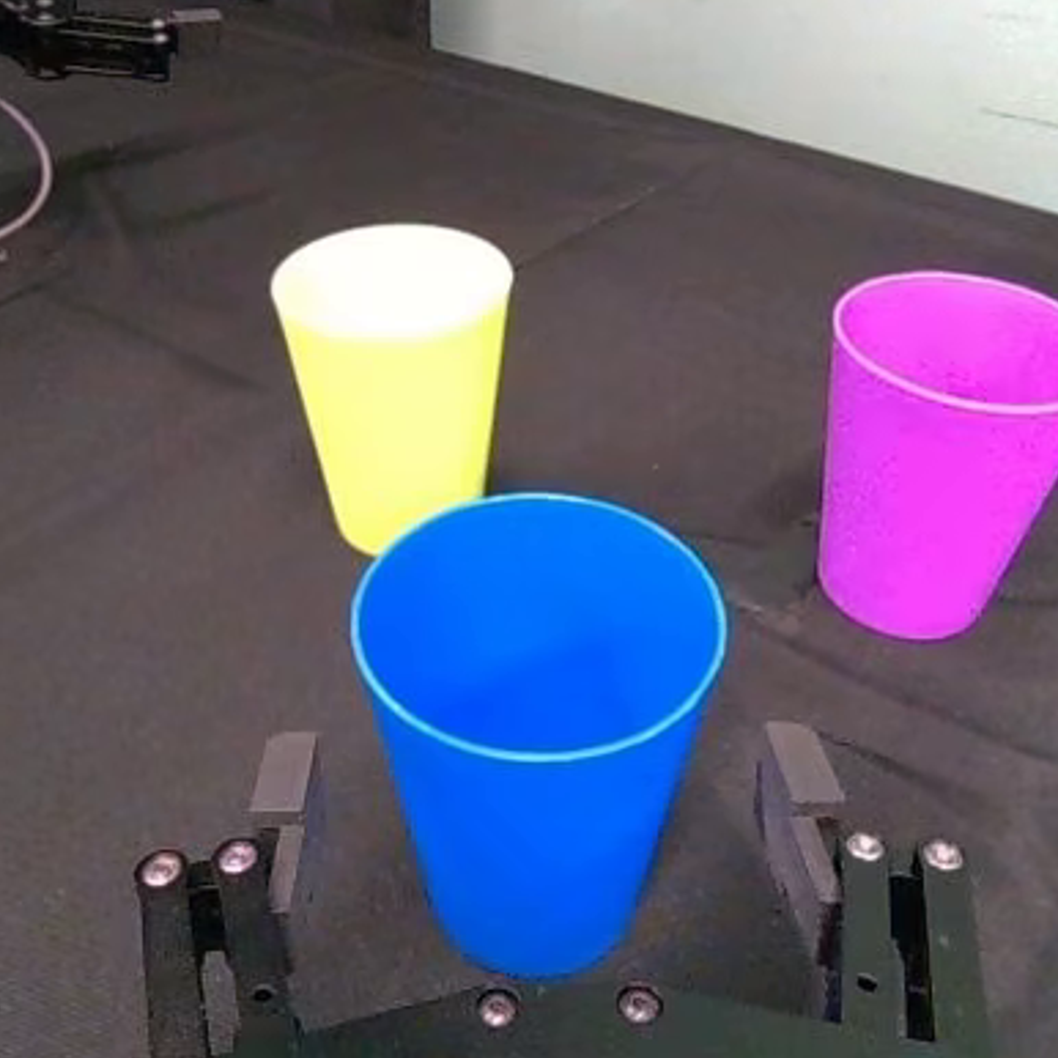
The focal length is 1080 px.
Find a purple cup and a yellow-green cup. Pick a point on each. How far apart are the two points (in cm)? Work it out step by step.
Purple cup: pixel (968, 335), depth ≈ 28.6 cm
Yellow-green cup: pixel (390, 308), depth ≈ 31.8 cm
Offset in the image plane ≈ 15.6 cm
Depth offset = 31.8 - 28.6 = 3.2 cm
Straight-line distance = √(offset in the image plane² + depth offset²) = √(15.6² + 3.2²) = 15.9 cm
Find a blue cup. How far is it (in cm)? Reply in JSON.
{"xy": [535, 634], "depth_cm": 22.6}
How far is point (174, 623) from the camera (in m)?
0.298
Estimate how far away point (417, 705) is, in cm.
21.4
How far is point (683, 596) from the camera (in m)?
0.198
